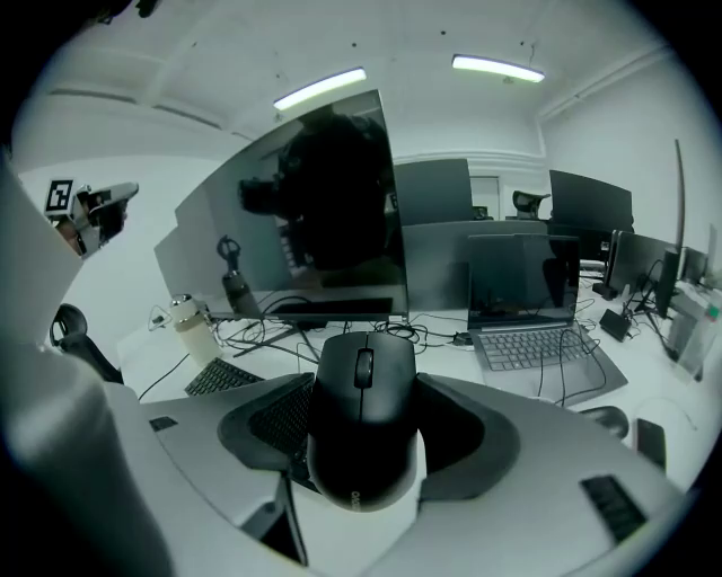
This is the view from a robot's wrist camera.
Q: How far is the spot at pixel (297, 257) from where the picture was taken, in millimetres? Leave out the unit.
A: 302
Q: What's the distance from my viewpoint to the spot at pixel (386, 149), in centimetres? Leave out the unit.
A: 20.1
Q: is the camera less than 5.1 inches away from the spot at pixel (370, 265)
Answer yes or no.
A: No.
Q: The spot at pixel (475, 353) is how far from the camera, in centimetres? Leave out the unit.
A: 31.6
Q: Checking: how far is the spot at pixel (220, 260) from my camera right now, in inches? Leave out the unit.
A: 14.3
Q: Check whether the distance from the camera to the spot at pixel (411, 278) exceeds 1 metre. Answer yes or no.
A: No.
